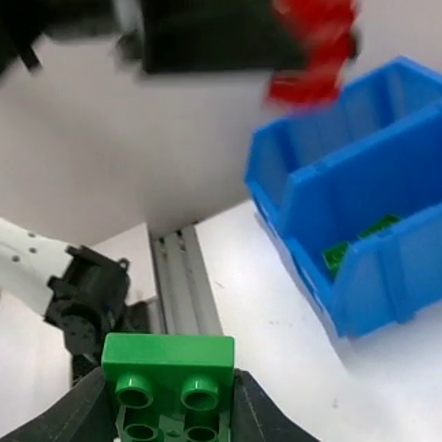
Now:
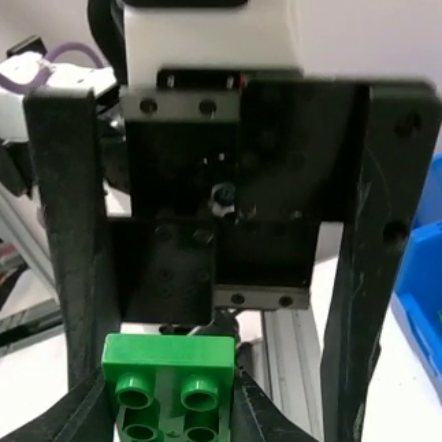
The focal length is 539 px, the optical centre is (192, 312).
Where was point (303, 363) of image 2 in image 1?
[198, 316]
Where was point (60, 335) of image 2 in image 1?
out of view
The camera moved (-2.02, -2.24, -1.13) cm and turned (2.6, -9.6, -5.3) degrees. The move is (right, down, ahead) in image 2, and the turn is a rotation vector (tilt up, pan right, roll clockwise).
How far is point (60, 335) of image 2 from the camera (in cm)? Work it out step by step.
Same point in image 1: out of view, so can't triangulate
Depth ≈ 98.2 cm
